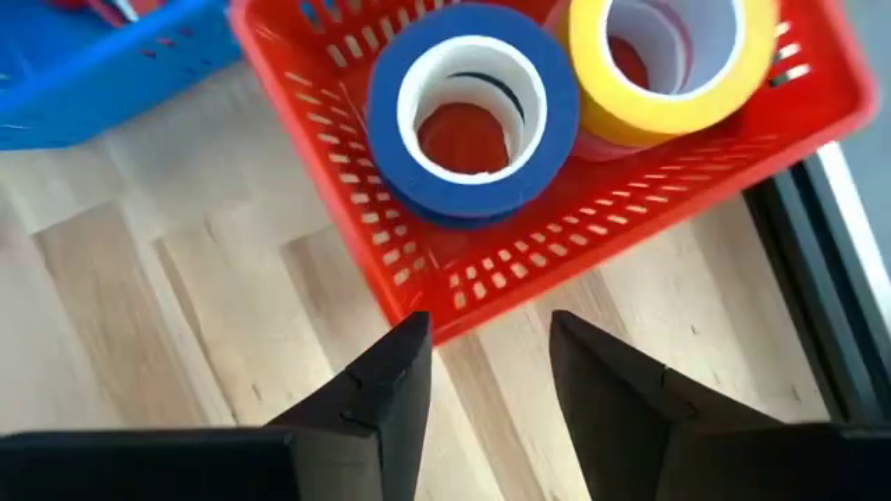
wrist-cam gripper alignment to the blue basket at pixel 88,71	Left by 11 cm / up by 6 cm.
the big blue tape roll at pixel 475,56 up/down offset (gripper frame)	Up by 6 cm.
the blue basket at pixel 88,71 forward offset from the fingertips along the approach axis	4 cm.
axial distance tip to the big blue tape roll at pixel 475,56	5 cm.
